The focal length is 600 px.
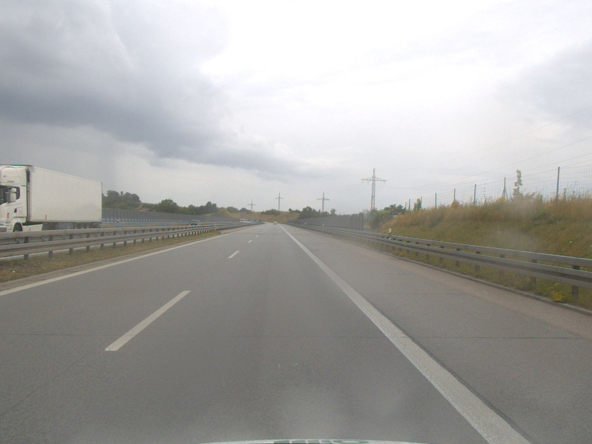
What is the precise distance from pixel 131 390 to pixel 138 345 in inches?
76.2

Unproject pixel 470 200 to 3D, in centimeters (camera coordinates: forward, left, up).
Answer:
(3260, -951, 112)

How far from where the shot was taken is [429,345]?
742 centimetres

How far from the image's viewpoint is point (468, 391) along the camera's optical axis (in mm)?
5434

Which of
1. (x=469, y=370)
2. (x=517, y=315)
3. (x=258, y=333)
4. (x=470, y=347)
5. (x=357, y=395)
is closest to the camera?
(x=357, y=395)

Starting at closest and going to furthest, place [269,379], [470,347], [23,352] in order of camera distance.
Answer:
1. [269,379]
2. [23,352]
3. [470,347]

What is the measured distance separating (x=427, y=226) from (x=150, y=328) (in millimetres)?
28537

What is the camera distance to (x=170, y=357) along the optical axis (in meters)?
6.72

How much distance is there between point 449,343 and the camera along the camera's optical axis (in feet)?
25.3

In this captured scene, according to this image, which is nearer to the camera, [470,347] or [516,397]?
[516,397]

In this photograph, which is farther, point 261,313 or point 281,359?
point 261,313

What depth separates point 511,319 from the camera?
31.6ft

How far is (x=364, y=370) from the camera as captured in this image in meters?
6.14

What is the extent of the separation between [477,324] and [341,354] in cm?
314

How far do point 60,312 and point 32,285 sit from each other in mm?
4524

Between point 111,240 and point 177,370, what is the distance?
70.2 feet

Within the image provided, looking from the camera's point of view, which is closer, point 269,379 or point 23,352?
point 269,379

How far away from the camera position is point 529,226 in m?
21.0

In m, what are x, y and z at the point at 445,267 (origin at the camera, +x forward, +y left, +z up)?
(20.94, -5.23, -1.51)

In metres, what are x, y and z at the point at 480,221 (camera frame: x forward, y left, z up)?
(27.10, -8.32, 0.03)

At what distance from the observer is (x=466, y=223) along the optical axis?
28.8 m

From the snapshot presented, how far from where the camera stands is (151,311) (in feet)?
32.9

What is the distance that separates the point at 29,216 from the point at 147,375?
94.6ft
